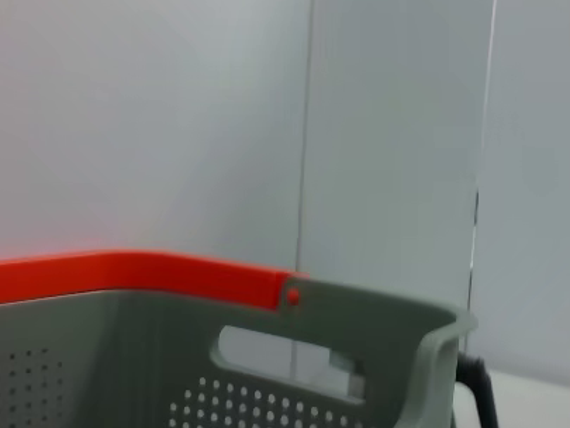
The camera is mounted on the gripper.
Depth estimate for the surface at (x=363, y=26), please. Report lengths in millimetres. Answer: 741 mm
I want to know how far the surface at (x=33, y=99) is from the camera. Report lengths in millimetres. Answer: 485 mm
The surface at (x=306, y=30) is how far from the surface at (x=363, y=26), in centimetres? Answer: 9.1 cm
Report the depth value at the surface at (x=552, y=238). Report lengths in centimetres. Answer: 95.9 cm
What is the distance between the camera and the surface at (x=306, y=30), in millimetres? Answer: 668 mm
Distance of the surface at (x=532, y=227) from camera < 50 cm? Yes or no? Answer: no
